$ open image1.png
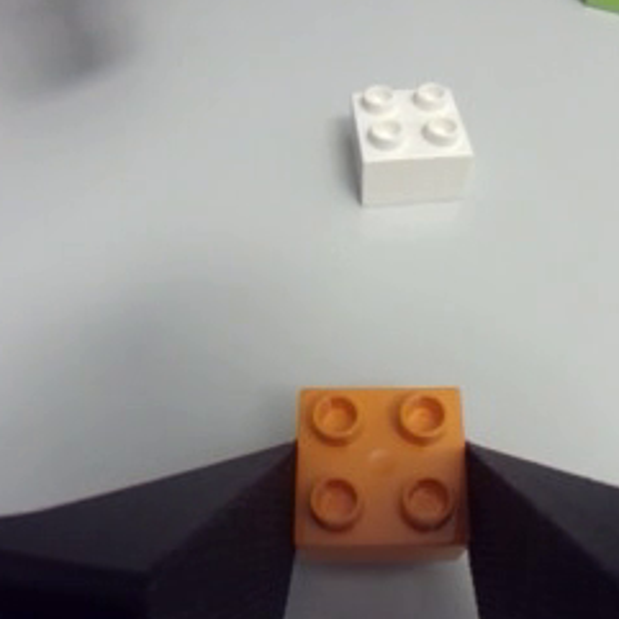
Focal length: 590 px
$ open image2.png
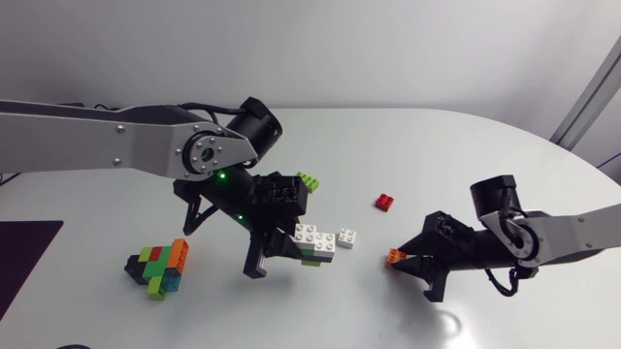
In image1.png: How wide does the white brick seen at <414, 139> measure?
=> 1.3 inches
